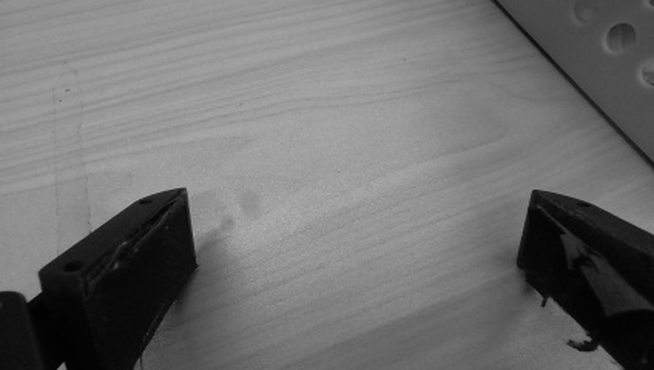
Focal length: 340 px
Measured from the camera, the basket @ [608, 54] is 4.2 inches away.
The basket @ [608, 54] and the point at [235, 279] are 5.4 inches apart.
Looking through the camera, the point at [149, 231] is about 2.7 inches away.
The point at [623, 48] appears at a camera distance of 4.1 inches.
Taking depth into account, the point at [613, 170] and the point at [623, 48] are 1.5 inches apart.
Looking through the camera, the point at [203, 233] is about 3.9 inches away.
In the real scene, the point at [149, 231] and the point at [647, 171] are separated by 5.8 inches, point to point.
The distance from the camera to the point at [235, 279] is 3.7 inches.
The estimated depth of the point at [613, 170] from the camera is 4.3 inches.
